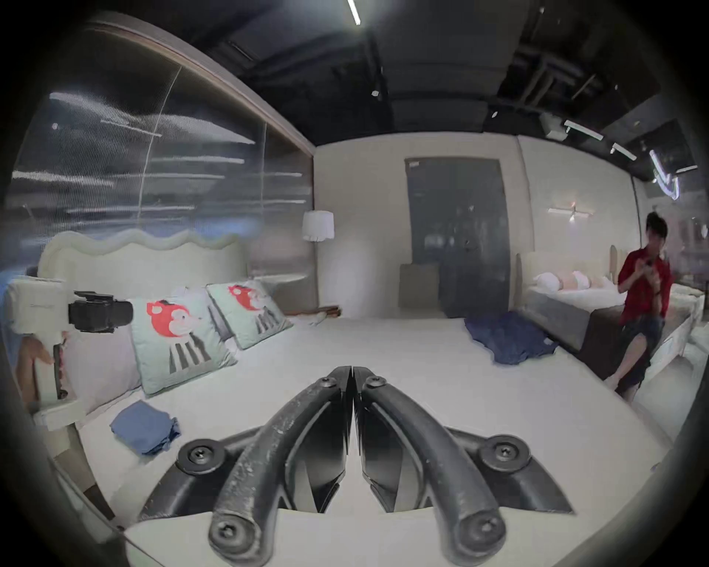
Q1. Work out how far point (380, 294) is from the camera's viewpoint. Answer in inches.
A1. 112.4 in

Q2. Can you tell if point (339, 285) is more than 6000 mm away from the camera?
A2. no

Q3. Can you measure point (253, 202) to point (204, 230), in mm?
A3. 703 mm

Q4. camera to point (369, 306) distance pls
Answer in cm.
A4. 290.1 cm

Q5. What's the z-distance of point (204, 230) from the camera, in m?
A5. 1.150 m

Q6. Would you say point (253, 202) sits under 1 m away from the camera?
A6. no

